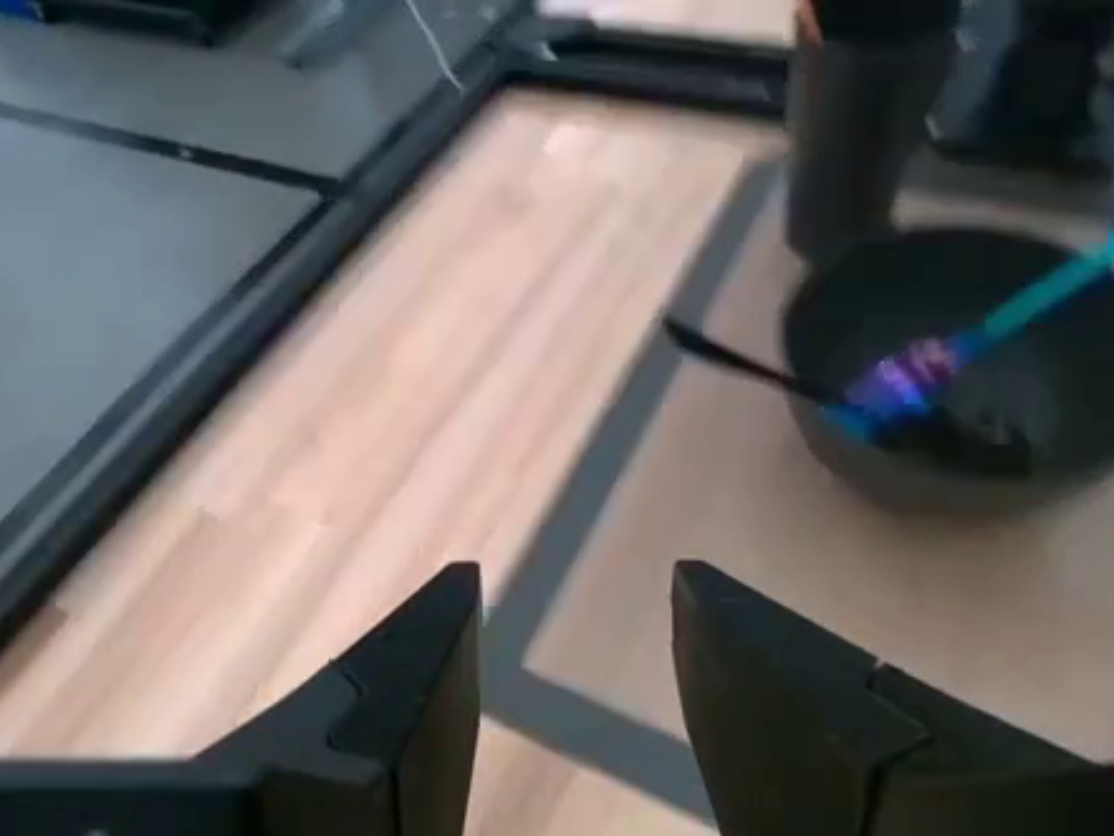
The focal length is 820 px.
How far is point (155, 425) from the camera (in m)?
0.455
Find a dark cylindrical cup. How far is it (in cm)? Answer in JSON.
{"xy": [872, 71], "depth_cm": 37.0}
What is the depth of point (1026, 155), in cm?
47.9
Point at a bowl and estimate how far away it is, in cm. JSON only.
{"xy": [1082, 380], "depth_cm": 34.9}
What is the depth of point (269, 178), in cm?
222.2
